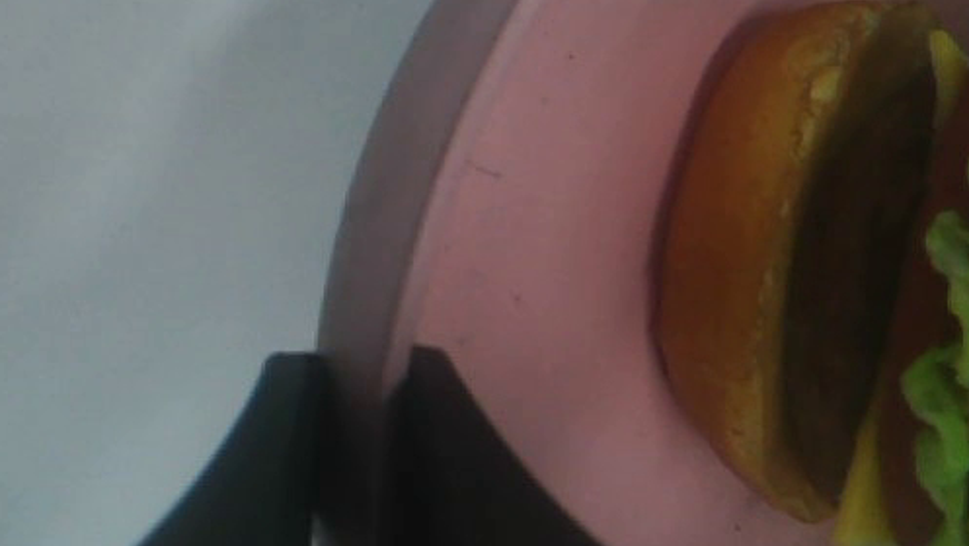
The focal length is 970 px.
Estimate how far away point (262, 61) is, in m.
0.308
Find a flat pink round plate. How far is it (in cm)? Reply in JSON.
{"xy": [546, 227], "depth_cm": 15.4}
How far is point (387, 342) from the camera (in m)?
0.100
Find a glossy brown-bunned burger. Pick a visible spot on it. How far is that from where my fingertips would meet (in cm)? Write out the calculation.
Where the fingertips would meet: at (353, 421), depth: about 12.0 cm
Glossy brown-bunned burger: at (802, 268), depth: about 15.8 cm
Forward = object depth - fingertip depth = 15.8 - 12.0 = 3.8 cm
Right of the fingertips: about 7.3 cm
Down from the fingertips: about -1.5 cm
Straight-line distance = sqrt(forward^2 + right^2 + down^2) = sqrt(3.8^2 + 7.3^2 + (-1.5)^2) = 8.4 cm
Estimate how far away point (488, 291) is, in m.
0.146
